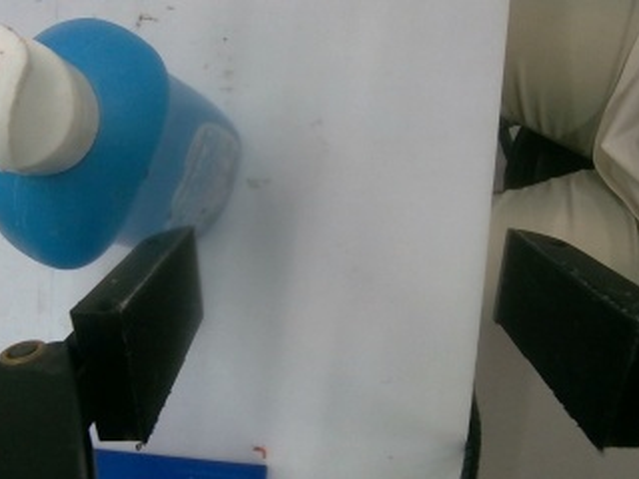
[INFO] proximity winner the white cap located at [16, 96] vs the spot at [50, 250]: The white cap located at [16, 96]
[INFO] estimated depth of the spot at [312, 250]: 296 millimetres
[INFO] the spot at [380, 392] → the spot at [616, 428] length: 242 millimetres
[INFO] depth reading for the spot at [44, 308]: 293 millimetres
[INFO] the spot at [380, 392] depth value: 303 millimetres
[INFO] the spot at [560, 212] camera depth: 435 millimetres
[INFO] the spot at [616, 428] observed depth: 73 millimetres
